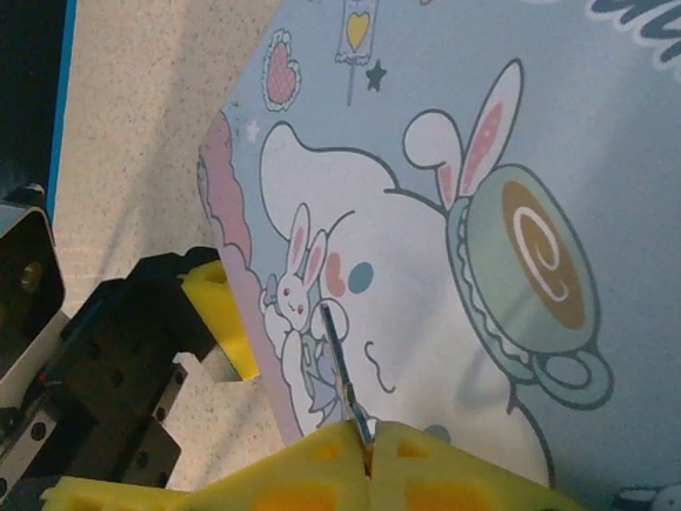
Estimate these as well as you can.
Input: What's the distance to the cup at pixel (525, 274) from the camera position in cm?
Output: Approximately 7.9 centimetres.
Input: Tell me the distance between the camera and point (184, 269). Use cm.
Output: Approximately 22.1 centimetres.
Input: which is deeper point (480, 309) or point (339, 161)
Output: Point (339, 161).
Input: Depth to point (392, 478), please. Use cm.
Output: Approximately 7.1 centimetres.
Input: Find the distance between point (462, 347) and the camera. Use cm.
Output: Approximately 8.9 centimetres.
